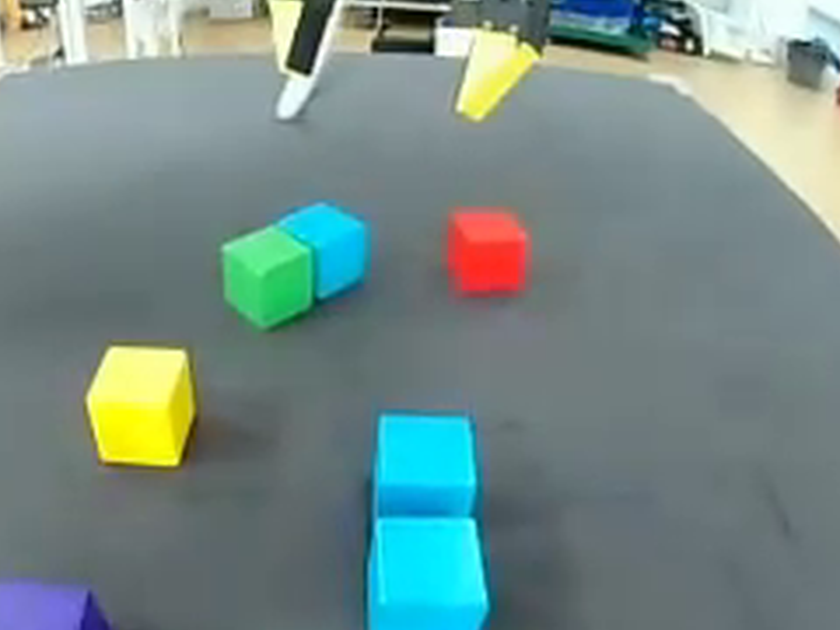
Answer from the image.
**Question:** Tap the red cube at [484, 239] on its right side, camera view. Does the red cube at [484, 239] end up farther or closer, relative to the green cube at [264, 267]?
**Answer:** closer

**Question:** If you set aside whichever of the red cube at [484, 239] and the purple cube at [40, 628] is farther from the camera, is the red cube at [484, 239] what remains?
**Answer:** no

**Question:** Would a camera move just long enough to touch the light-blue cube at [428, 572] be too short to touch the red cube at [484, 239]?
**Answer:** yes

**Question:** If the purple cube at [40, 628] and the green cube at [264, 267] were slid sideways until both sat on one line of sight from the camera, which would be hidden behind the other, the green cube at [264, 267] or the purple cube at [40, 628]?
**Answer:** the green cube

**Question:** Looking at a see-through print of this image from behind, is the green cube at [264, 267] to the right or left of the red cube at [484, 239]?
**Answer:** right

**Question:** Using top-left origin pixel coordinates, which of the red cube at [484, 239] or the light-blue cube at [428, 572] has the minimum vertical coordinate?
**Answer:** the red cube

